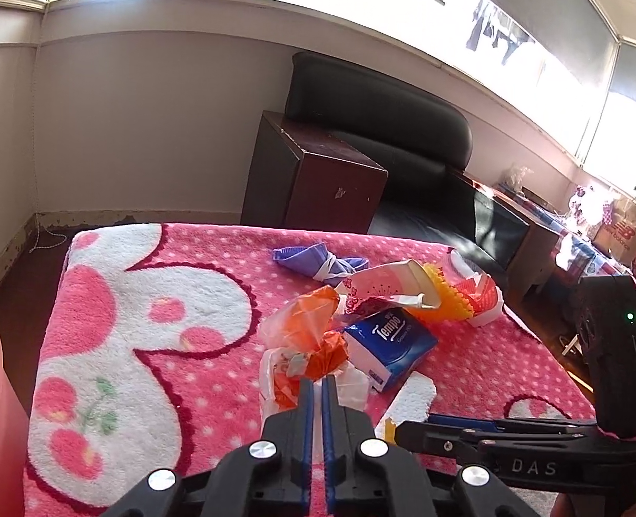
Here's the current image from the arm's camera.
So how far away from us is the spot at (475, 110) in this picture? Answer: 1367 millimeters.
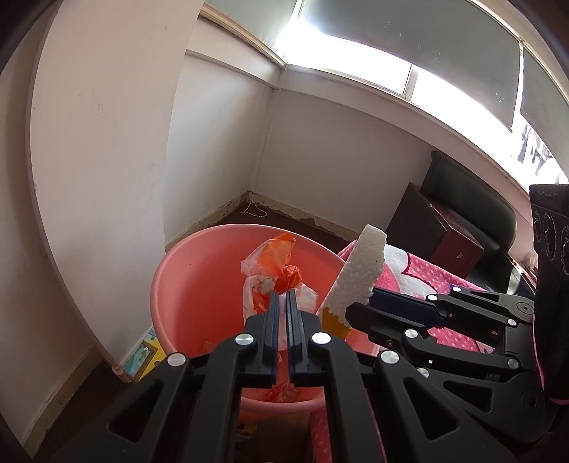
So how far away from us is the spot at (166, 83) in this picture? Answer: 267 millimeters.
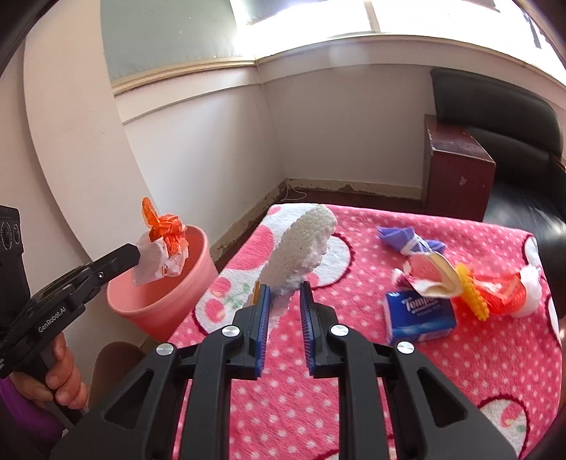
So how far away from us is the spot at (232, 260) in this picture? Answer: 324 millimeters.
